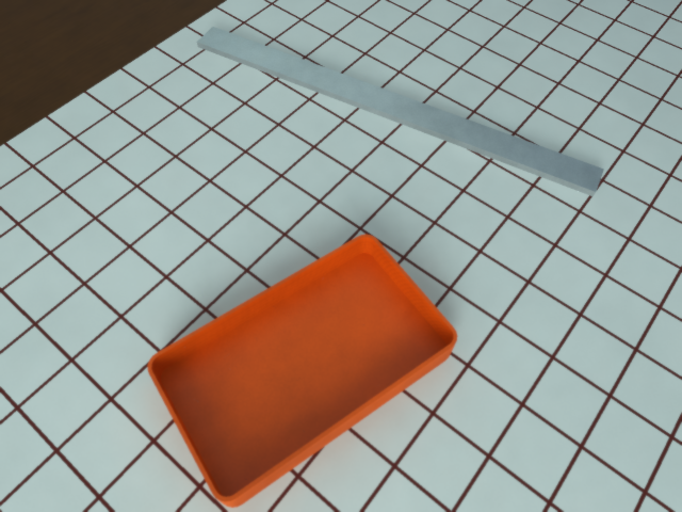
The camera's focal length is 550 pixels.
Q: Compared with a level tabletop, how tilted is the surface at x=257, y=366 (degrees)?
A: 0°
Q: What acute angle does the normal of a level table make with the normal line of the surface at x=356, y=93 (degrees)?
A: 0°
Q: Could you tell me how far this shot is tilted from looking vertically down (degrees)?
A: 32°
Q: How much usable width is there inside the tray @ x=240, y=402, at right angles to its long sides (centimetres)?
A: 7 centimetres
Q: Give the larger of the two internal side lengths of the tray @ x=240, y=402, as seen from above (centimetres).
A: 12 centimetres
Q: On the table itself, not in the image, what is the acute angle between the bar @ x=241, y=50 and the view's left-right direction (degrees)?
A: 28°
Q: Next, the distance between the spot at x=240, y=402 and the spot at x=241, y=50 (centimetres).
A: 24 centimetres
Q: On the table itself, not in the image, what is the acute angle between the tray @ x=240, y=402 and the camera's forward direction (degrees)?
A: 54°
